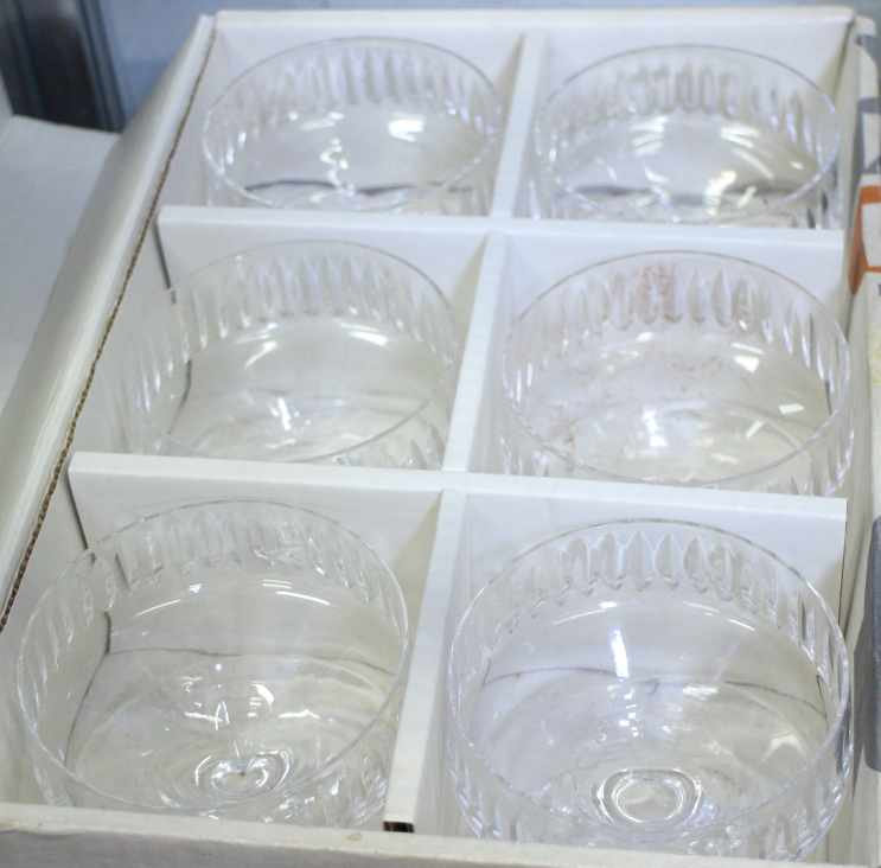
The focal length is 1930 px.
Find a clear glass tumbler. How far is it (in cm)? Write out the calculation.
Pixel: (650, 697)
Opposite edges: (451, 680), (849, 715)
Span in pixels = √((849 - 451)² + (715 - 680)²) = 400 px
Actual span ≈ 9.5 cm
Depth = focal length × actual span / span in pixels = 1930 × 9.5 / 400 = 45.8 cm
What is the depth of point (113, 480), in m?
0.481
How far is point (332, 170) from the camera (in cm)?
61.7
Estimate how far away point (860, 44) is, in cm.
58.7
